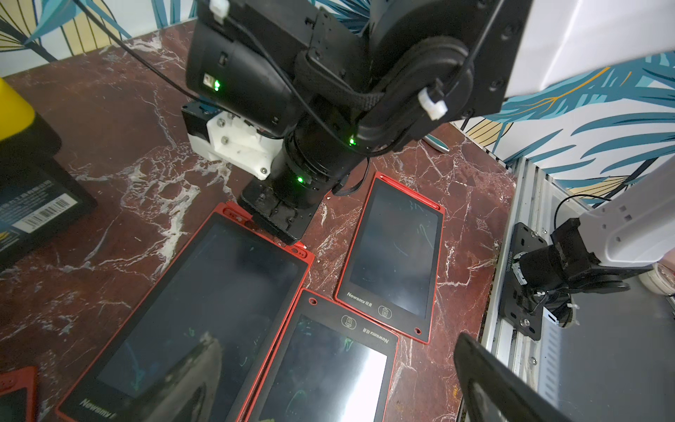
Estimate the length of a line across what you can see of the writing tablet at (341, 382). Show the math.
Real size ≈ 14.1 cm
Edge pixels: (274, 353), (386, 401)
Size in the image = √((386 - 274)² + (401 - 353)²) = 122 px
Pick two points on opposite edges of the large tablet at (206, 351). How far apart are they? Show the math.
Real size ≈ 14.5 cm
Edge pixels: (142, 300), (252, 388)
Size in the image = √((252 - 142)² + (388 - 300)²) = 141 px
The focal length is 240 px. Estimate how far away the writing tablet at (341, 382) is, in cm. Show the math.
Distance from the camera = focal length · real size / size in the image = 240 · 14.1 / 122 = 27.7 cm
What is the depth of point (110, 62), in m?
0.357
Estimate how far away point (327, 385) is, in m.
0.265
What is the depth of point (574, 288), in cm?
33.6
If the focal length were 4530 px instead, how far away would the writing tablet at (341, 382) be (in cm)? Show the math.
Distance from the camera = focal length · real size / size in the image = 4530 · 14.1 / 122 = 523.5 cm
